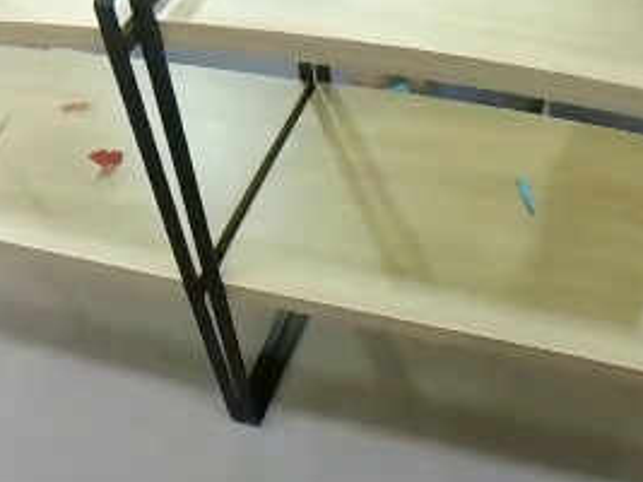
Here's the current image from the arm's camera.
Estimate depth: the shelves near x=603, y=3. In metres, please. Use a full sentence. The range from the camera to the shelves near x=603, y=3 is 0.364 m.
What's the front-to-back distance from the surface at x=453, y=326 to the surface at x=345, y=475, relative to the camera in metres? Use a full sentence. The camera's distance to the surface at x=345, y=475 is greater than its distance to the surface at x=453, y=326 by 0.120 m.
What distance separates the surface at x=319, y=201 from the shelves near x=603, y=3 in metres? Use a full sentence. From the surface at x=319, y=201 to the shelves near x=603, y=3 it is 0.237 m.
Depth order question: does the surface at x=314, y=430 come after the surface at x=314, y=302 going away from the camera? yes
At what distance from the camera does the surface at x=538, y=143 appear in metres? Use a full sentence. The surface at x=538, y=143 is at a depth of 0.568 m.
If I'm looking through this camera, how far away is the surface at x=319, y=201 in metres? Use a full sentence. The surface at x=319, y=201 lies at roughly 0.548 m from the camera.
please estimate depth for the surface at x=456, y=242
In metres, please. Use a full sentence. As far as I can tell, the surface at x=456, y=242 is 0.515 m from the camera.
